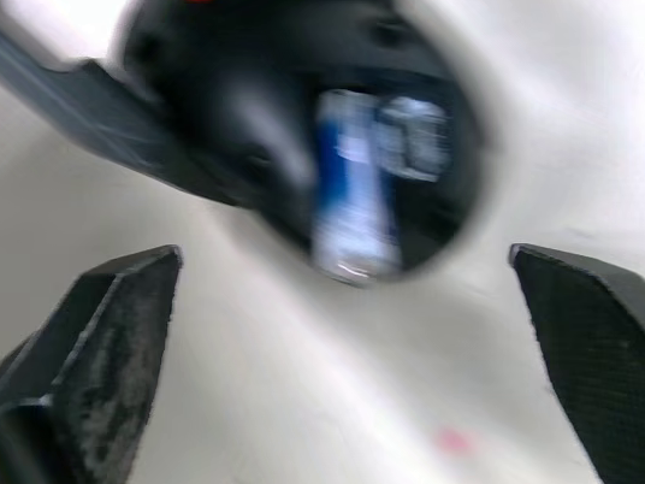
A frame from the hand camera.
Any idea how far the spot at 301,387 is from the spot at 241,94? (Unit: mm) 82 millimetres.
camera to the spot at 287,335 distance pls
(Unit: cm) 13.8 centimetres.
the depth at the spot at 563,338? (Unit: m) 0.085 metres.
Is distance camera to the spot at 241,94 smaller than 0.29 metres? Yes.
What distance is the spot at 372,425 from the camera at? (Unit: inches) 5.2 inches.
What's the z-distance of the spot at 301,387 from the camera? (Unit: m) 0.136 metres.
